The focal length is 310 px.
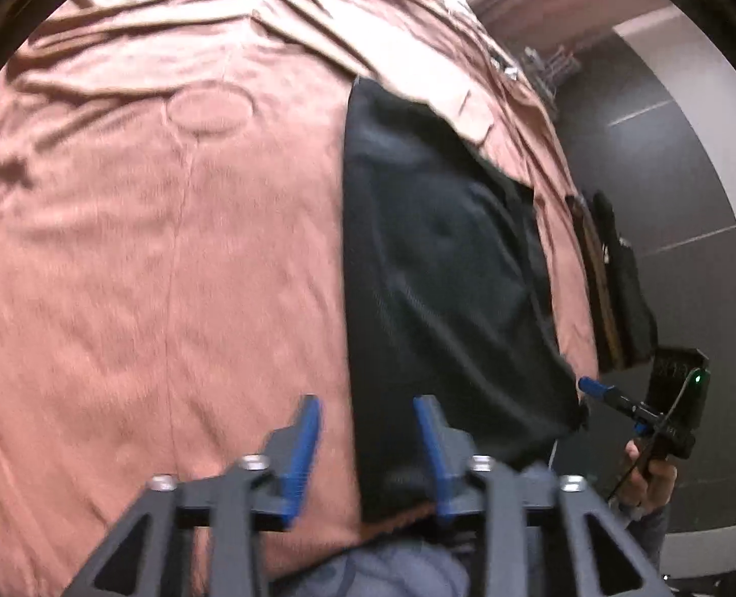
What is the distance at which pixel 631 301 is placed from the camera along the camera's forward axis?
0.418 m

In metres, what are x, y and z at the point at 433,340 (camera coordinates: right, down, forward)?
(0.041, 0.026, 0.188)

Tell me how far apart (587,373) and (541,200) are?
10.65 inches

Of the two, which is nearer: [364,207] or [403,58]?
[364,207]

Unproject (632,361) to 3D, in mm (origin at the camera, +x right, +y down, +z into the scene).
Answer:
(448, 97, 380)

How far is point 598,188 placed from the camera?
1.194 meters

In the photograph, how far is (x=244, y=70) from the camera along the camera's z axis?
6.60 inches

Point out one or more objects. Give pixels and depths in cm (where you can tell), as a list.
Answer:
- dark grey panelled wall (669, 183)
- bed (151, 285): 11.1 cm

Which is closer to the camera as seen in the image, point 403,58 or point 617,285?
point 403,58

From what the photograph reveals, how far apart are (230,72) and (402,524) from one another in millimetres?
313

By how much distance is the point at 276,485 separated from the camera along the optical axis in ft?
0.218

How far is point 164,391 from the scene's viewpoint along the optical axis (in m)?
0.104

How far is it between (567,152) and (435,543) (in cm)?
182.2

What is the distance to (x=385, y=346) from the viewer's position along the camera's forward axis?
170 mm

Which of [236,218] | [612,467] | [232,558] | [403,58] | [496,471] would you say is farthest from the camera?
[612,467]

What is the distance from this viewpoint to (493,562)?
0.040m

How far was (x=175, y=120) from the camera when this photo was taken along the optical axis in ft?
0.429

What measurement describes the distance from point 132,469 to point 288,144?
19.4 cm
